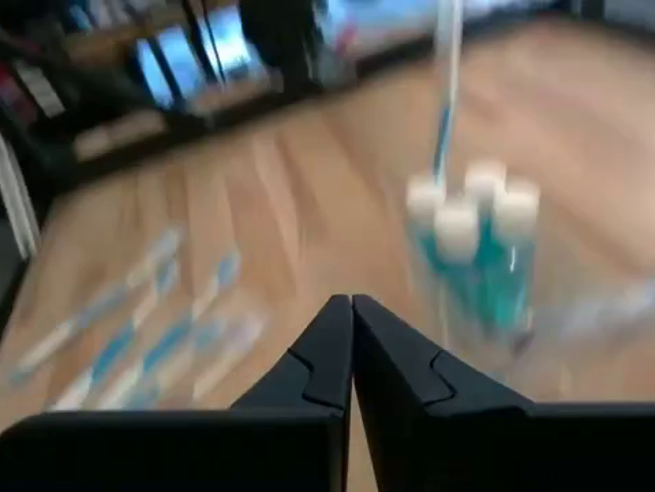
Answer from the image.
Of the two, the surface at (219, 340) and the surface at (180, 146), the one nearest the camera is the surface at (219, 340).
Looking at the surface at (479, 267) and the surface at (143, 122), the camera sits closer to the surface at (479, 267).
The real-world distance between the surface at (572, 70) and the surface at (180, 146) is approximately 48.3 cm.
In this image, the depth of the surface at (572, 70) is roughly 49.2 cm.
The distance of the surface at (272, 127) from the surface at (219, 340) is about 32.7 cm.
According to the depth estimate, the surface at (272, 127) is 57.0 cm from the camera.
